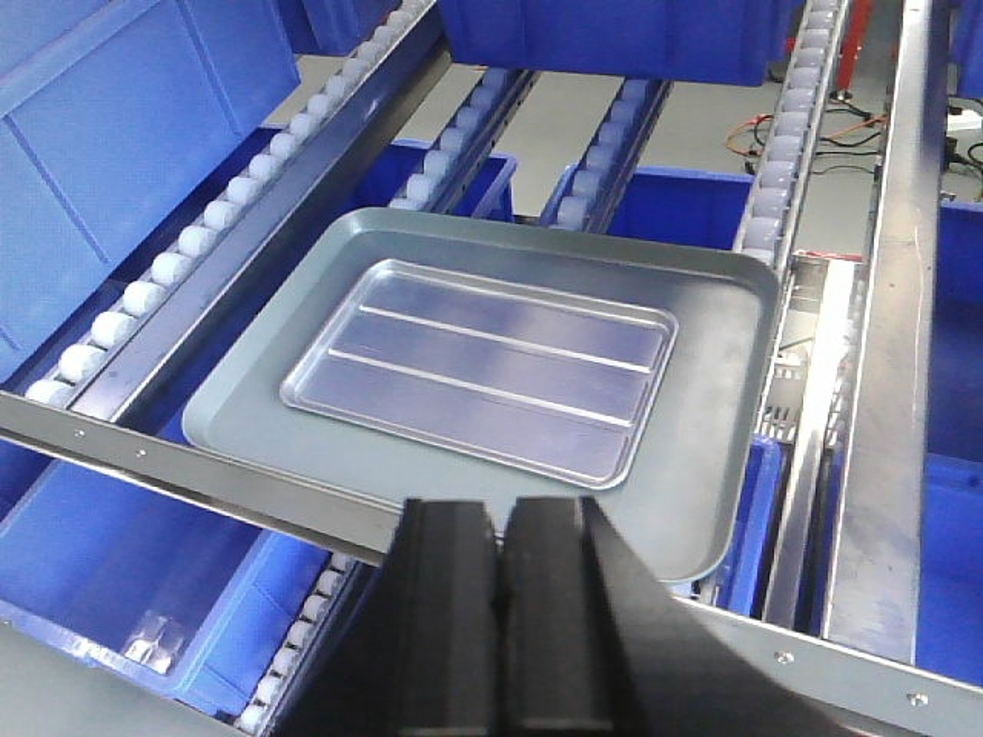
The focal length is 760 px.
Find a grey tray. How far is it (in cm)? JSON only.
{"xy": [527, 376], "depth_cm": 46.7}
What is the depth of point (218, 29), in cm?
63.7
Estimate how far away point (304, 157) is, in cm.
63.7
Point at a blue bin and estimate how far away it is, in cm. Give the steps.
Pixel: (725, 42)
Edge pixels: (452, 42), (782, 42)
Size in the image = 782 - 452 = 330 px
True size ≈ 30.7 cm
Depth = focal length · true size / size in the image = 760 · 30.7 / 330 = 70.7 cm
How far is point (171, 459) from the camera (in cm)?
43.8
